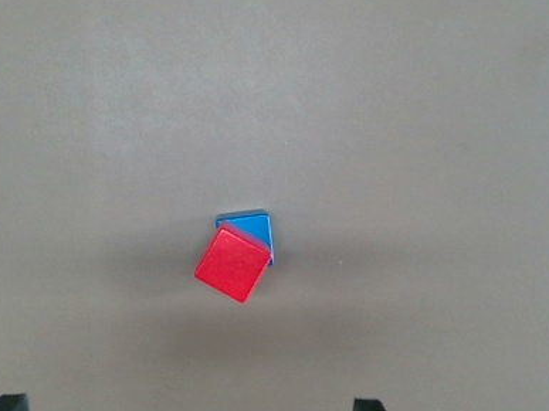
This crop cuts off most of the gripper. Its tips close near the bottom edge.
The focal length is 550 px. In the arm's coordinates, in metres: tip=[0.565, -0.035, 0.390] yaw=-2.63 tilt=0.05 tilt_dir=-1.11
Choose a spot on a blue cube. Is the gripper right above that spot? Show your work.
Blue cube: pixel (251, 226)
Spot straight below the gripper: (215, 256)
Error right in the image ≈ 0.033 m
Error up in the image ≈ 0.020 m
Image right, in the arm's axes = (cos(yaw), sin(yaw)) = (cos(-2.63), sin(-2.63)) = (-0.872, -0.490)
Image up, in the arm's axes = (-sin(yaw), cos(yaw)) = (0.490, -0.872)
Move = error right × image right + error up × image up = 0.033 × (-0.872, -0.490) + 0.020 × (0.490, -0.872) = (-0.019, -0.034) m
New position = tip + move = (0.565, -0.035) + (-0.019, -0.034) = (0.546, -0.069) m
Distance to move = √((-0.019)² + (-0.034)²) = 0.039 m
Lined up (within 0.02 m)? 0.039 ≥ 0.02, so no
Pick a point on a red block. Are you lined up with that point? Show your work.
Red block: pixel (234, 265)
Spot straight below the gripper: (215, 256)
Error right in the image ≈ 0.016 m
Error up in the image ≈ -0.008 m
Image right, in the arm's axes = (cos(yaw), sin(yaw)) = (cos(-2.63), sin(-2.63)) = (-0.872, -0.490)
Image up, in the arm's axes = (-sin(yaw), cos(yaw)) = (0.490, -0.872)
Move = error right × image right + error up × image up = 0.016 × (-0.872, -0.490) + (-0.008) × (0.490, -0.872) = (-0.018, -0.001) m
New position = tip + move = (0.565, -0.035) + (-0.018, -0.001) = (0.547, -0.036) m
Distance to move = √((-0.018)² + (-0.001)²) = 0.018 m
Lined up (within 0.02 m)? 0.018 < 0.02, so yes
